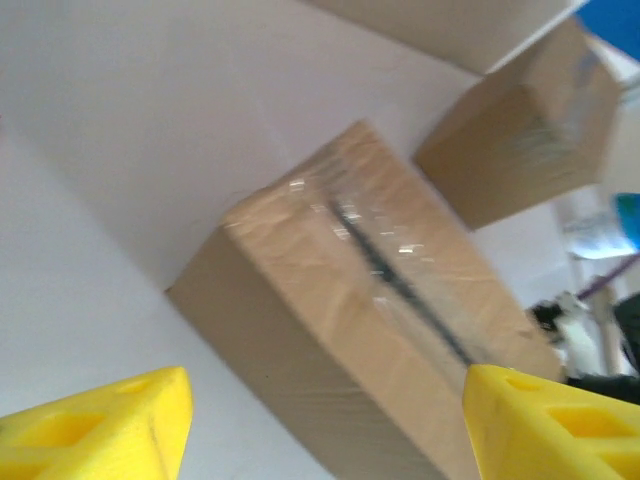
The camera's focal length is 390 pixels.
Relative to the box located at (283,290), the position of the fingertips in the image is lower.
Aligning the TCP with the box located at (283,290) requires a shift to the left.
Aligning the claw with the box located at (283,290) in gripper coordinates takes 2.1 cm left and 3.6 cm down.
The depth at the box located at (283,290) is 19.6 cm.
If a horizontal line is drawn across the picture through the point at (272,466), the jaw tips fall above it.
